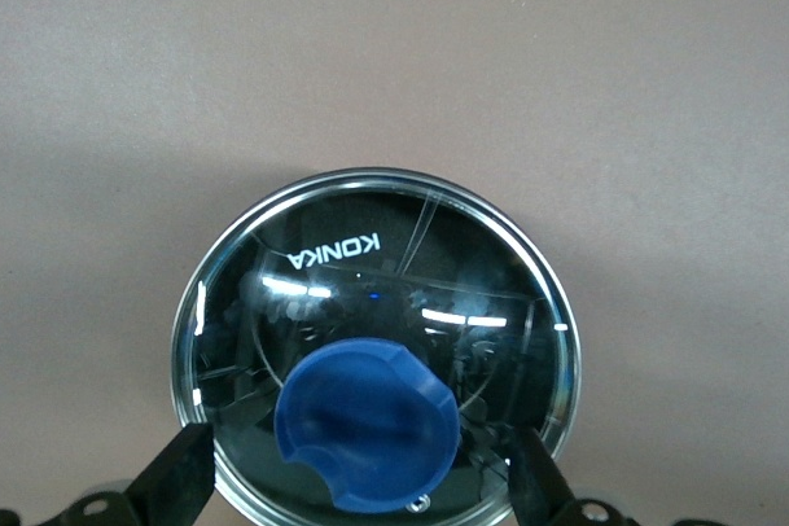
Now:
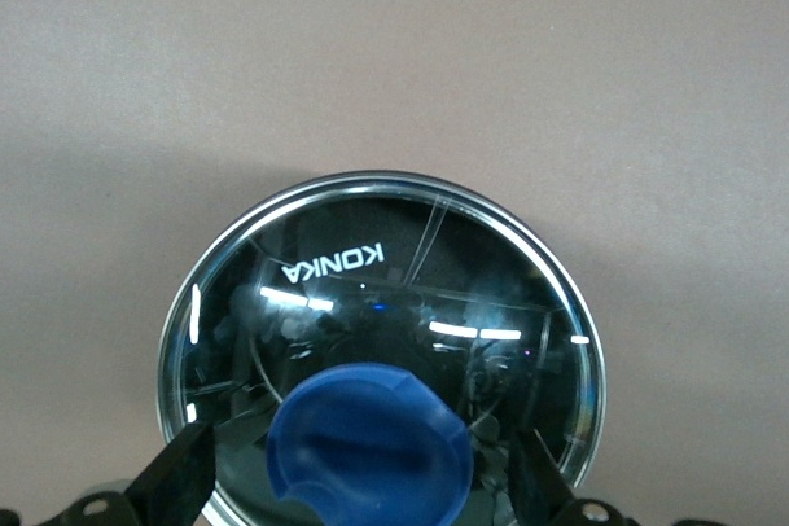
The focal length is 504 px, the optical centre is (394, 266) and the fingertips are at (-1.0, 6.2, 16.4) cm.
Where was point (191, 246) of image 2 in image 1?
[196, 239]
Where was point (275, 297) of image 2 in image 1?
[277, 285]
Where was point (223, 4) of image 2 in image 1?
[227, 11]
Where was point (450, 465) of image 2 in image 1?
[439, 430]
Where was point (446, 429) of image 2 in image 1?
[436, 397]
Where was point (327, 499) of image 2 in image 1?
[329, 462]
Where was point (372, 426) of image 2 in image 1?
[370, 395]
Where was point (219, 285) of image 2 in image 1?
[226, 275]
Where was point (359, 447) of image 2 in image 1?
[358, 415]
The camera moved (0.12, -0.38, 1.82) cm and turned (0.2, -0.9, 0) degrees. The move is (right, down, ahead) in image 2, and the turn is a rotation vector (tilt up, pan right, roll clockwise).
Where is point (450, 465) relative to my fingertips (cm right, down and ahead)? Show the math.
In image 1: (439, 430)
Lens distortion: small
With the camera's turn undone = (439, 430) rotated by (-0.2, 0.9, 0) degrees = (447, 432)
Parallax in y = 432 − 465 = -33 px
Pixels from centre = 432 − 266 = 166 px
Depth = (focal length × move down − pixels from centre × move ahead) ÷ parallax = (504 × (-0.38) − 166 × 1.82) ÷ (-33) = (-191.52 − 302.12) ÷ (-33) = -493.64 ÷ (-33) = 15.0 cm
Right of the camera = (x − centre x) × depth ÷ focal length = (450 − 394) × 15.0 ÷ 504 = 1.7 cm
Down from the camera = (y − centre y) × depth ÷ focal length = (465 − 266) × 15.0 ÷ 504 = 5.9 cm
From the fingertips = (right, down, depth) − fingertips = (1.7, 5.9, 15.0) − (-1.0, 6.2, 16.4) = (2.7, -0.3, -1.4) cm
Between the fingers? maybe
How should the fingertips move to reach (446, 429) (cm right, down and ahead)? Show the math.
In image 1: (436, 397)
Lens distortion: small
With the camera's turn undone = (436, 397) rotated by (-0.2, 0.9, 0) degrees = (444, 399)
Parallax in y = 399 − 429 = -30 px
Pixels from centre = 399 − 266 = 133 px
Depth = (focal length × move down − pixels from centre × move ahead) ÷ parallax = (504 × (-0.38) − 133 × 1.82) ÷ (-30) = (-191.52 − 242.06) ÷ (-30) = -433.58 ÷ (-30) = 14.5 cm
Right of the camera = (x − centre x) × depth ÷ focal length = (446 − 394) × 14.5 ÷ 504 = 1.5 cm
Down from the camera = (y − centre y) × depth ÷ focal length = (429 − 266) × 14.5 ÷ 504 = 4.7 cm
From the fingertips = (right, down, depth) − fingertips = (1.5, 4.7, 14.5) − (-1.0, 6.2, 16.4) = (2.5, -1.5, -1.9) cm
Between the fingers? maybe
